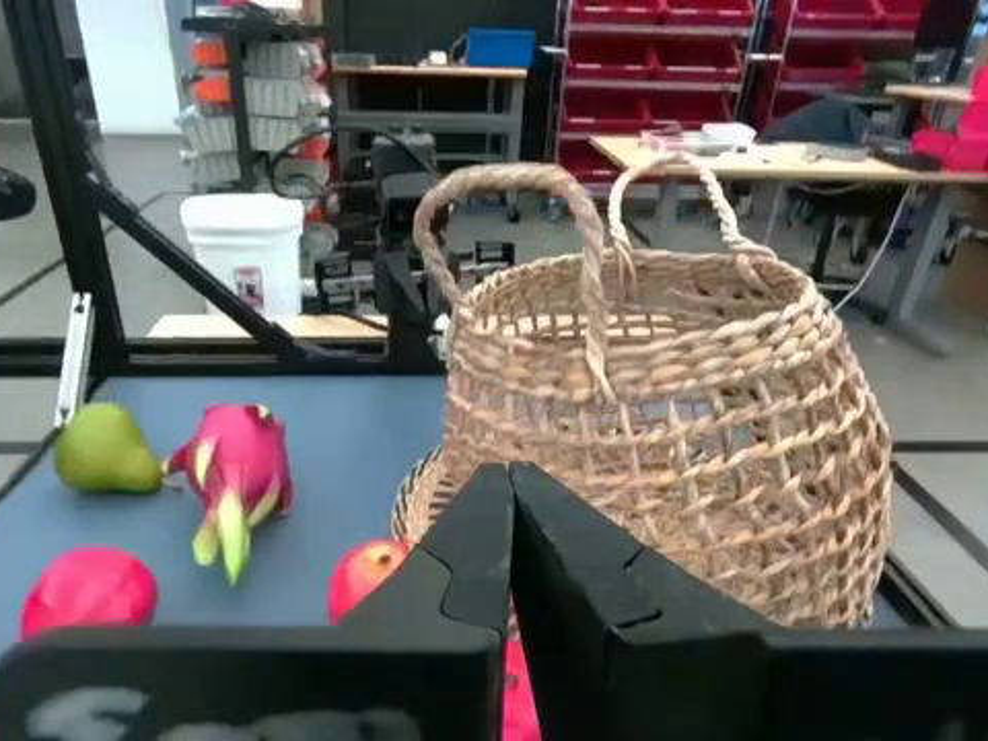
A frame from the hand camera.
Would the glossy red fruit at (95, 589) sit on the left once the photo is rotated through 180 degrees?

no

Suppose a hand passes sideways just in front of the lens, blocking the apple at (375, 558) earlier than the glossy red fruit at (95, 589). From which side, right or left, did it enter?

right

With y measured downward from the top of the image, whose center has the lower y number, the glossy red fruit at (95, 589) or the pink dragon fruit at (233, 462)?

the pink dragon fruit

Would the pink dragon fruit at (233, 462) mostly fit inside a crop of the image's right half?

no

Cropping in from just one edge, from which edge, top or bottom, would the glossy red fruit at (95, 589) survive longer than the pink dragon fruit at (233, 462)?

top

